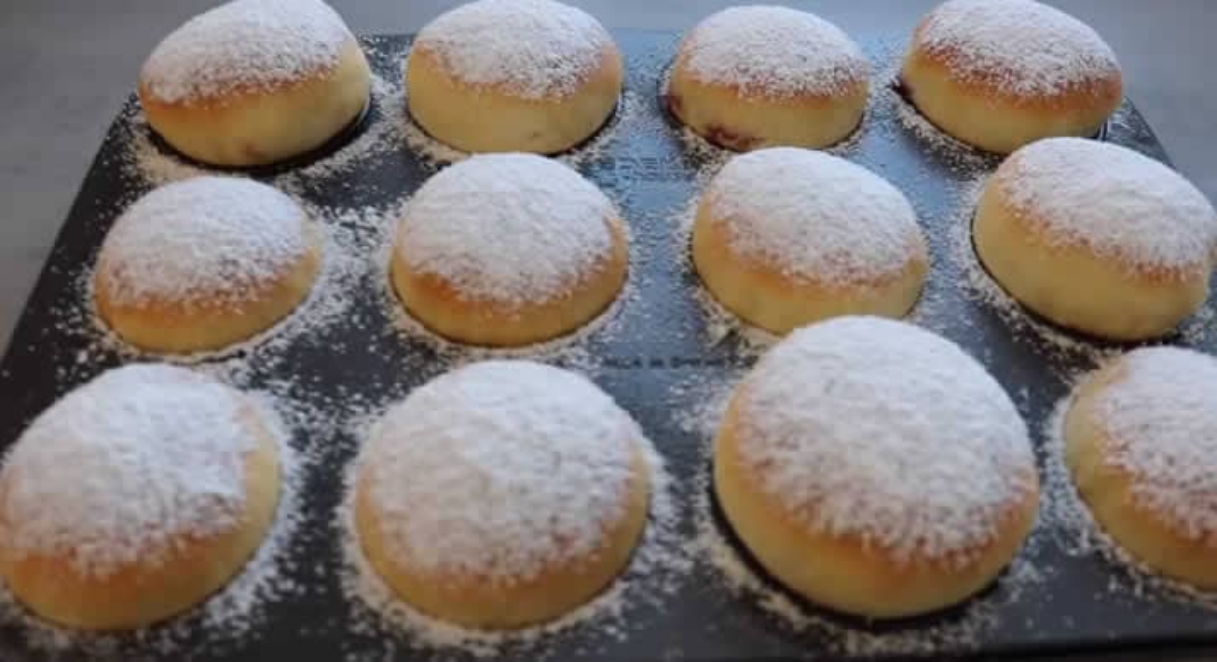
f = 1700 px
Operator: Give me the width of the round baked bun near 876,467, please. Measure in mm. A rough figure will do. Just the number.
Robot: 77
Operator: Please tell me the depth of the golden brown bun near 852,558 as seen from the camera. Measure in mm. A rough figure will do. Just the number.
Robot: 395
Operator: What is the distance between the camera and the round baked bun near 876,467? Measure in mm. A rough figure will do. Just the number.
Robot: 402
